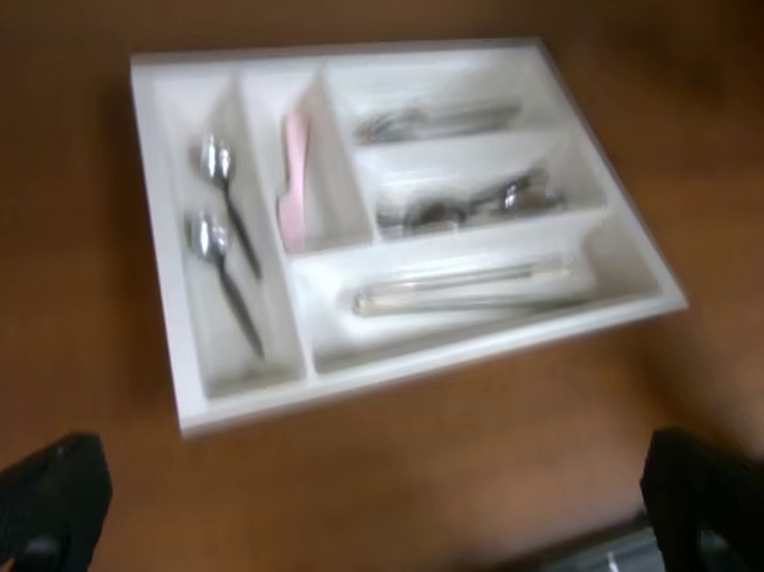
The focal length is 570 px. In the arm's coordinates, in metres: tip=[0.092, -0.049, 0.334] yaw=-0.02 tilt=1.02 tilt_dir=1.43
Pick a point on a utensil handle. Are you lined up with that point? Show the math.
Utensil handle: at (241, 313)
Spot straight below the gripper: (279, 571)
Error right in the image ≈ -0.049 m
Error up in the image ≈ 0.185 m
Image right, in the arm's axes = (cos(yaw), sin(yaw)) = (cos(-0.02), sin(-0.02)) = (1.000, -0.020)
Image up, in the arm's axes = (-sin(yaw), cos(yaw)) = (0.020, 1.000)
Move = error right × image right + error up × image up = -0.049 × (1.000, -0.020) + 0.185 × (0.020, 1.000) = (-0.045, 0.186) m
New position = tip + move = (0.092, -0.049) + (-0.045, 0.186) = (0.047, 0.137) m
Length of the move = √((-0.045)² + 0.186²) = 0.191 m
Lined up (within 0.02 m)? 0.191 ≥ 0.02, so no
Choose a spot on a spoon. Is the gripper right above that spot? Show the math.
Spoon: at (206, 234)
Spot straight below the gripper: (279, 571)
Error right in the image ≈ -0.086 m
Error up in the image ≈ 0.248 m
Image right, in the arm's axes = (cos(yaw), sin(yaw)) = (cos(-0.02), sin(-0.02)) = (1.000, -0.020)
Image up, in the arm's axes = (-sin(yaw), cos(yaw)) = (0.020, 1.000)
Move = error right × image right + error up × image up = -0.086 × (1.000, -0.020) + 0.248 × (0.020, 1.000) = (-0.081, 0.250) m
New position = tip + move = (0.092, -0.049) + (-0.081, 0.250) = (0.011, 0.201) m
Length of the move = √((-0.081)² + 0.250²) = 0.263 m
Lined up (within 0.02 m)? 0.263 ≥ 0.02, so no
